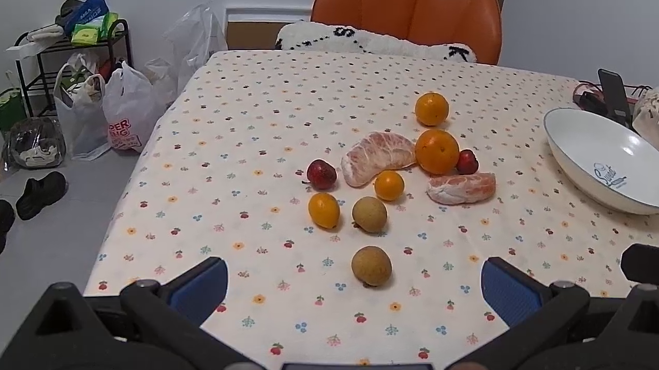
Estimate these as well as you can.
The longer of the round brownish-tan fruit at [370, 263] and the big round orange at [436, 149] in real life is the big round orange.
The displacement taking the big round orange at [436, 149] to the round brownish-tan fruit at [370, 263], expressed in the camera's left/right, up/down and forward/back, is 6.4 centimeters to the left, 8.0 centimeters down and 10.3 centimeters back.
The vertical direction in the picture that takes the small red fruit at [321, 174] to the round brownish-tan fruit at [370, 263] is down.
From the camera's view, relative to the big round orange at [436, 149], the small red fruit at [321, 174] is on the left.
